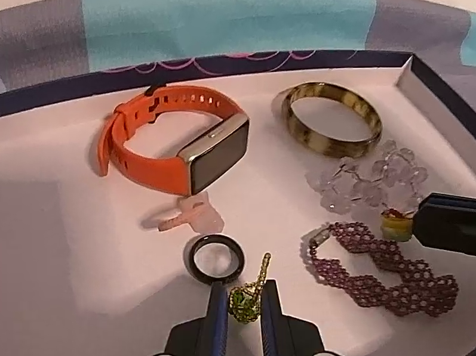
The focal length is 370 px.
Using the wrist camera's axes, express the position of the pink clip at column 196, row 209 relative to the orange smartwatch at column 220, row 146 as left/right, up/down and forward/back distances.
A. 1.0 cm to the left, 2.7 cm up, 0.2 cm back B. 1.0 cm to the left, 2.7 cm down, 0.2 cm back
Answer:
B
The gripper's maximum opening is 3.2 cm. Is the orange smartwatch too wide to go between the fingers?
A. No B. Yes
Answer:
B
